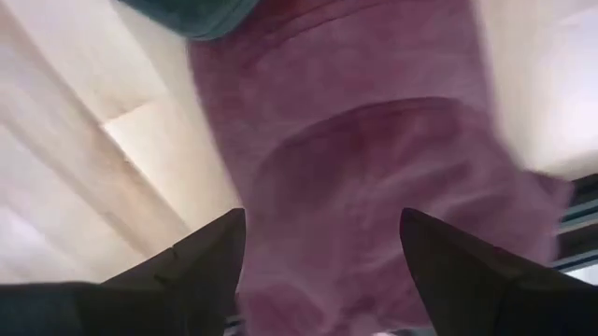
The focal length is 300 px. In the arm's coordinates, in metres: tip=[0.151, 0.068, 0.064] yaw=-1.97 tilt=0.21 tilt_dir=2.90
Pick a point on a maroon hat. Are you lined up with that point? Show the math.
Maroon hat: pixel (374, 188)
Where the gripper would land: (321, 196)
Gap right in the picture ≈ 0.022 m
Gap up in the picture ≈ 0.003 m
Picture right, in the arm's axes = (cos(yaw), sin(yaw)) = (cos(-1.97), sin(-1.97)) = (-0.389, -0.921)
Picture up, in the arm's axes = (-sin(yaw), cos(yaw)) = (0.921, -0.389)
Move = gap right × picture right + gap up × picture up = 0.022 × (-0.389, -0.921) + 0.003 × (0.921, -0.389) = (-0.006, -0.021) m
Target = tip + move = (0.151, 0.068) + (-0.006, -0.021) = (0.145, 0.047) m
Distance to move = √((-0.006)² + (-0.021)²) = 0.022 m
Lined up (within 0.02 m)? 0.022 ≥ 0.02, so no
